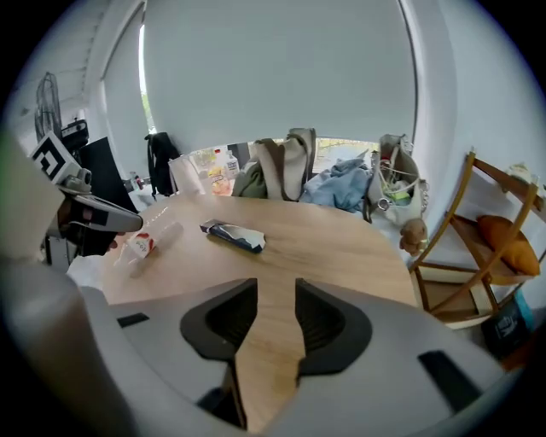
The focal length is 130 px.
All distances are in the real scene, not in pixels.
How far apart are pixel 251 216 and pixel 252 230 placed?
0.103m

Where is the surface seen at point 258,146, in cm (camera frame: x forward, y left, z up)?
(38.5, 5.7, 23.4)

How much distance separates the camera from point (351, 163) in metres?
0.401

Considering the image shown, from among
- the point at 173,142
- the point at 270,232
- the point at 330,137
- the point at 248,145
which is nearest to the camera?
the point at 270,232

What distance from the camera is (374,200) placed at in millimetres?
334

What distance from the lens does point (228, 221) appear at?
0.340m

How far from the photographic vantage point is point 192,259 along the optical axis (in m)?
0.240

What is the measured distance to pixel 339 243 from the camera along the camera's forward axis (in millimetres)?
241

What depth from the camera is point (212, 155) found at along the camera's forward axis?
1.886 ft

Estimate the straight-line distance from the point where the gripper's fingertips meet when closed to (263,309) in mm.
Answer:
92

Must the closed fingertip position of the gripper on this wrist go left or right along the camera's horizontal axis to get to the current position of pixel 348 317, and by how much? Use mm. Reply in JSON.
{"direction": "right", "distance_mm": 44}

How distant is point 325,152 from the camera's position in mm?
513

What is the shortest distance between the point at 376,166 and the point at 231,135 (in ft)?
2.230

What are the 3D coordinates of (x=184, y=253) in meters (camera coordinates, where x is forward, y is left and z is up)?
(0.254, 0.207, -0.080)

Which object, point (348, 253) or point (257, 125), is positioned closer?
point (348, 253)

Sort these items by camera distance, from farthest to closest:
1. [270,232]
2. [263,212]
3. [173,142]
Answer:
[173,142]
[263,212]
[270,232]

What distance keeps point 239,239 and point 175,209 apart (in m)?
0.404

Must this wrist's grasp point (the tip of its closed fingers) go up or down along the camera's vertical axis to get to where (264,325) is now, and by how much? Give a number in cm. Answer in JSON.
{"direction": "down", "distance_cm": 8.8}

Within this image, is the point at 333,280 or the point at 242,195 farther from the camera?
the point at 242,195

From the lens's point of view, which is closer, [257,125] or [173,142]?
[257,125]

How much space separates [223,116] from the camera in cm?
55.2

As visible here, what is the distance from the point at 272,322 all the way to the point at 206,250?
198 millimetres

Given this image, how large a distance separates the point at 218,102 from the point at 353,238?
84.0cm

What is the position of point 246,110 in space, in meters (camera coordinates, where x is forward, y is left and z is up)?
(0.505, 0.142, 0.518)

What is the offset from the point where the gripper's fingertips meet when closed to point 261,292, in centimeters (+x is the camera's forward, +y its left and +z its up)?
(7.4, 1.5, -5.9)

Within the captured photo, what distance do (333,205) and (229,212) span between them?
31.7cm

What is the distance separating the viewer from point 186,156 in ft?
2.026
